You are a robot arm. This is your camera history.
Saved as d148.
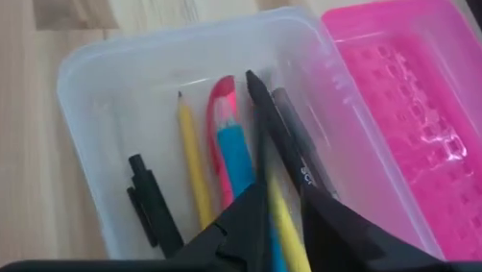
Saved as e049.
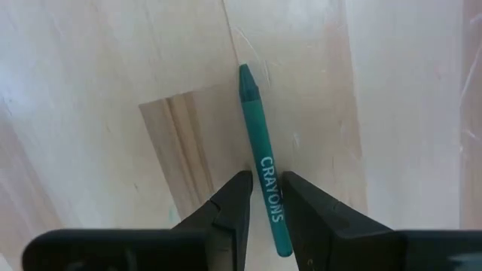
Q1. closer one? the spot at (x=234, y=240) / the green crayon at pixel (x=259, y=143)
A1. spot at (x=234, y=240)

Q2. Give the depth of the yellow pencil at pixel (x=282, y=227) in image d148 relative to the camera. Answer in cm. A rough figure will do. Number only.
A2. 15

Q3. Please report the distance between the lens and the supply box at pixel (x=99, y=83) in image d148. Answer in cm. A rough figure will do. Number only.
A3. 15

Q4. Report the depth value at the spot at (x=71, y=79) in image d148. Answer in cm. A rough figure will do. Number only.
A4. 13

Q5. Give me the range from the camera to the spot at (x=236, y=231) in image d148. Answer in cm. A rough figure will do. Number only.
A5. 7

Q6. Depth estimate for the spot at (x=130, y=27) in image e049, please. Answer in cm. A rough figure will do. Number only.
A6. 9

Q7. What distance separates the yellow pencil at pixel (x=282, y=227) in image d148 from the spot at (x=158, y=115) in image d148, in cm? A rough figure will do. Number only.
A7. 8

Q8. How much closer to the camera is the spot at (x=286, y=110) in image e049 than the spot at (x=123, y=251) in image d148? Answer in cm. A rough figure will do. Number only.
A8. 4

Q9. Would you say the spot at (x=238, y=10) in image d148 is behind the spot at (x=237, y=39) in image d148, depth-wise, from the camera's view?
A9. Yep

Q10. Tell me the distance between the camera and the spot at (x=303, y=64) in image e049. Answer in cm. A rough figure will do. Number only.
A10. 9

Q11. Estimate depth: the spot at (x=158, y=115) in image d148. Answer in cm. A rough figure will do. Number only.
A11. 16

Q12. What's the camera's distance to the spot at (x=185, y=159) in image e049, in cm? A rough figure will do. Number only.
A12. 11

